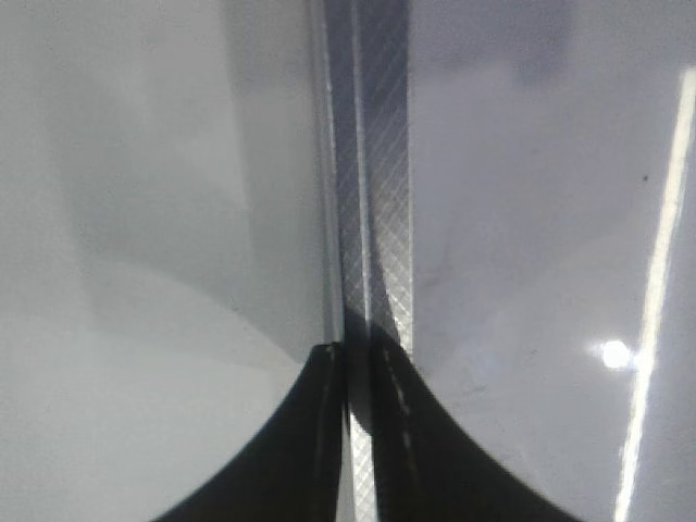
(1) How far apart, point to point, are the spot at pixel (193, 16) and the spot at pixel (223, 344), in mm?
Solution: 64 millimetres
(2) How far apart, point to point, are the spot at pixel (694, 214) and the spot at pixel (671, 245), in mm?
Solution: 8 millimetres
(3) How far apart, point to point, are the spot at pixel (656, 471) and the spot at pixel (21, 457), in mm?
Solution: 159 millimetres
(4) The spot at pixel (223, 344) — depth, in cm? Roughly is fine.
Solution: 11 centimetres
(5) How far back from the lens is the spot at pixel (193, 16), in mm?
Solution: 90 millimetres
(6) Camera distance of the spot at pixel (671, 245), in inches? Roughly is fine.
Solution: 5 inches
